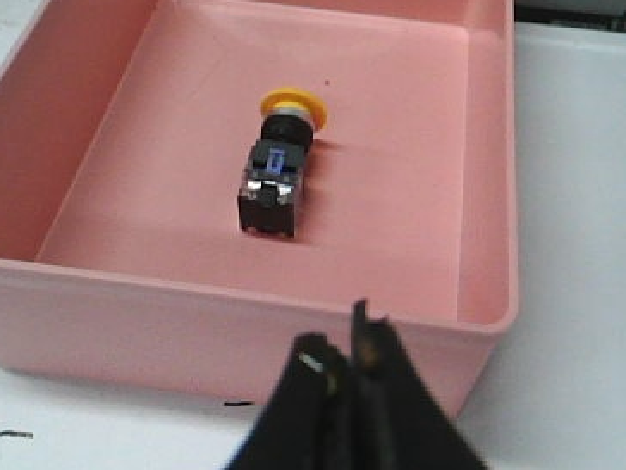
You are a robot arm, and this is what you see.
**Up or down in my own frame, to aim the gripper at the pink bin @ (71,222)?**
Down

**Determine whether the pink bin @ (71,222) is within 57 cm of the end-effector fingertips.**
Yes

